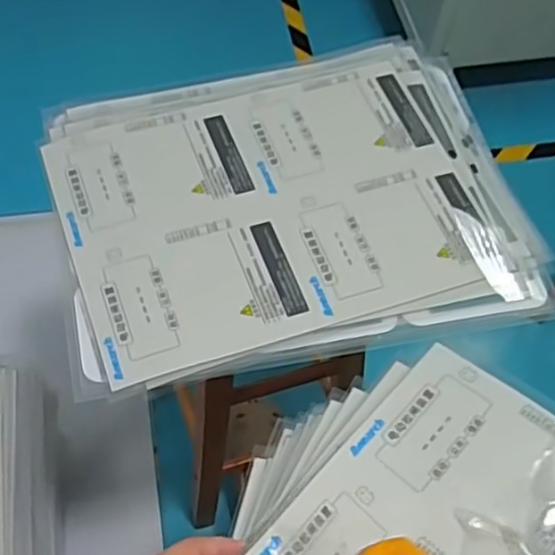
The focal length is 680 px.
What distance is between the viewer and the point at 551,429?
0.522 meters

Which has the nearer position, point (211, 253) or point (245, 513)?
point (245, 513)

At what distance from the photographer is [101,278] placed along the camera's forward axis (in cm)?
59.9

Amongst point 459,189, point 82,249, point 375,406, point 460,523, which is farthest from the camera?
point 459,189

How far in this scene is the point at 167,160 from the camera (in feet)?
2.205

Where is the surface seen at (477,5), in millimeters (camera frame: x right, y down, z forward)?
(394, -526, 1500)

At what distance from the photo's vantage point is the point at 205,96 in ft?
2.398

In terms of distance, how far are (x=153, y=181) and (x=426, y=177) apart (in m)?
0.261

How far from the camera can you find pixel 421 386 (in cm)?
54.8

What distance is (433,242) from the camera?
0.638 m

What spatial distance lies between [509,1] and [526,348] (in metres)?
0.702

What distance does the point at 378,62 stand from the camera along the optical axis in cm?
76.2

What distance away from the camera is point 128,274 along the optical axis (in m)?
0.602

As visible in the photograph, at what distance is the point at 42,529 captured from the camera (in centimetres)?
85.6

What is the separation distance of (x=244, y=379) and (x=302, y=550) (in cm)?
34.6

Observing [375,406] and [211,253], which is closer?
[375,406]

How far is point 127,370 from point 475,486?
289 mm

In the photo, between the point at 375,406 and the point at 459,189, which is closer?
the point at 375,406

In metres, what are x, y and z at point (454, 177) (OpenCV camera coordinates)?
(0.167, -0.090, 0.687)

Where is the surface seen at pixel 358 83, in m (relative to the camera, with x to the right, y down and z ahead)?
(0.080, -0.192, 0.749)

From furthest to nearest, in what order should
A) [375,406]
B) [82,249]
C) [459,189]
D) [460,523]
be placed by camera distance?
[459,189] > [82,249] > [375,406] > [460,523]

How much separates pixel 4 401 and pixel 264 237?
1.610 feet

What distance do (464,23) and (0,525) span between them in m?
1.302
